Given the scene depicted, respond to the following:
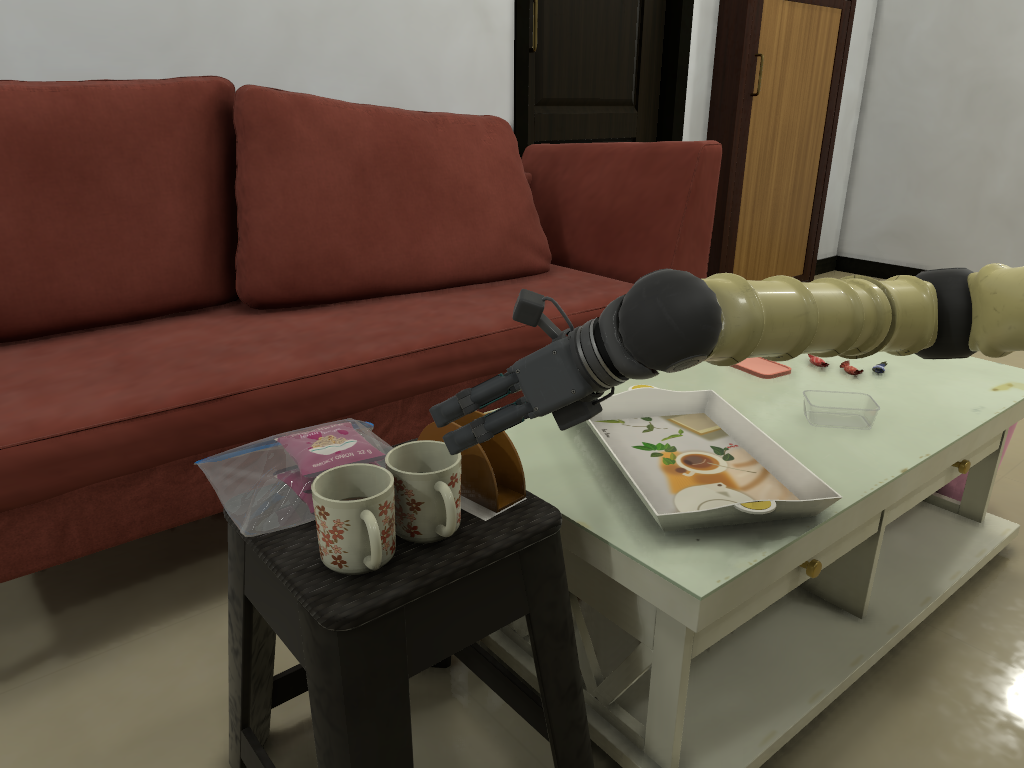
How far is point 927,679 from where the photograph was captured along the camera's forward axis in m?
1.313

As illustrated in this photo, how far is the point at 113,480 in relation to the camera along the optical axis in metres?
1.261

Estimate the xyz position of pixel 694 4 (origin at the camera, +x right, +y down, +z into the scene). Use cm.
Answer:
(76.1, -158.1, 309.6)

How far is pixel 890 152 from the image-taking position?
411.2cm

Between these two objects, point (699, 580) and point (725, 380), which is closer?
point (699, 580)

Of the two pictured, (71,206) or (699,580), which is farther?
(71,206)

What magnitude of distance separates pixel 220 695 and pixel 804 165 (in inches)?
139.50

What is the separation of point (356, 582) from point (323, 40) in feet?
6.091

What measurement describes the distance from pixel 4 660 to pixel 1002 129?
4453 mm

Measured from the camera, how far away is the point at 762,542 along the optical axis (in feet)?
3.197

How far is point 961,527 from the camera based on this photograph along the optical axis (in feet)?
5.483

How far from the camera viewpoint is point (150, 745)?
3.836 ft

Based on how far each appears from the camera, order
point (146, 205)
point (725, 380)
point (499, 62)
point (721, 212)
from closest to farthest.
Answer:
point (725, 380) → point (146, 205) → point (499, 62) → point (721, 212)

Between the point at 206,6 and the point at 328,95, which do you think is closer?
the point at 206,6

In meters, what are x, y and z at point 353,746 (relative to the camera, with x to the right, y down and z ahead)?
(-0.166, 0.379, 0.777)

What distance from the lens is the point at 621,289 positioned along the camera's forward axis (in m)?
2.076

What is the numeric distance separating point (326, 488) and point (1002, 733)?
3.797ft

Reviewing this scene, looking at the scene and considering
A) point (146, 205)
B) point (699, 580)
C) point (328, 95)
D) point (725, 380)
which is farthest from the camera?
point (328, 95)

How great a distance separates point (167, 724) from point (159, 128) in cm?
124.2

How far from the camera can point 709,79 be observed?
328.9cm

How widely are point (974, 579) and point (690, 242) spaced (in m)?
1.091

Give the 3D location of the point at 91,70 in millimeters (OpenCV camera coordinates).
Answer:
(-1025, -764, 1812)

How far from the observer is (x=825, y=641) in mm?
1315
